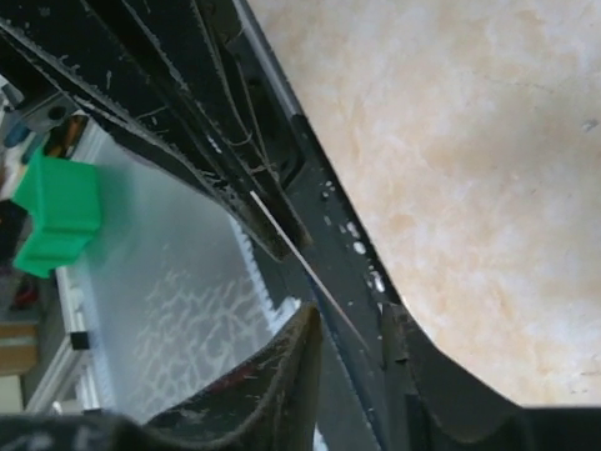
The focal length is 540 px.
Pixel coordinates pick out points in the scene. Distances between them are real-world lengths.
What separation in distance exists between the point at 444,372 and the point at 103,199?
2.641ft

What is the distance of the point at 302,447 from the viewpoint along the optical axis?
0.345ft

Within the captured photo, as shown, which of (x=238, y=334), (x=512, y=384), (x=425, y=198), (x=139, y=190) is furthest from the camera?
(x=139, y=190)

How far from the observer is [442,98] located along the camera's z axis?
355 millimetres

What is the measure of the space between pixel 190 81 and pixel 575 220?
224 mm

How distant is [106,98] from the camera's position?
0.138 meters

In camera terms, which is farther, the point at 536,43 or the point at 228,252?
the point at 228,252

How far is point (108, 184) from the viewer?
0.825 m

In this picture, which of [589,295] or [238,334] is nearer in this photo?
[589,295]

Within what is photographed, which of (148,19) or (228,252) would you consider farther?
(228,252)

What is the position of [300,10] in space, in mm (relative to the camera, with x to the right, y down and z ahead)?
(1, -193, 492)

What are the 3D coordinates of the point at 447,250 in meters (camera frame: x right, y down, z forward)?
(0.096, 0.016, 0.342)

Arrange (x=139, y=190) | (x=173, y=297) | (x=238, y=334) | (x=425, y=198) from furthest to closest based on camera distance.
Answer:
(x=139, y=190) → (x=173, y=297) → (x=238, y=334) → (x=425, y=198)

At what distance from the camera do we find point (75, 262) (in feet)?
2.975

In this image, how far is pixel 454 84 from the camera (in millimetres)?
348

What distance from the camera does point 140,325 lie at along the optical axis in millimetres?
693

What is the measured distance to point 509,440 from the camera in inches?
1.49

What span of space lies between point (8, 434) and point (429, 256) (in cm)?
33.6

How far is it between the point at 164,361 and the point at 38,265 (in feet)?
1.247

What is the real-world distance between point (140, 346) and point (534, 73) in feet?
1.839

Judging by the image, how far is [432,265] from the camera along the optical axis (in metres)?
0.351

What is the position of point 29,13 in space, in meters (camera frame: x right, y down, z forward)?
(-0.059, -0.047, 0.127)

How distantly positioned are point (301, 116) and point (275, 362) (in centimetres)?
40.0
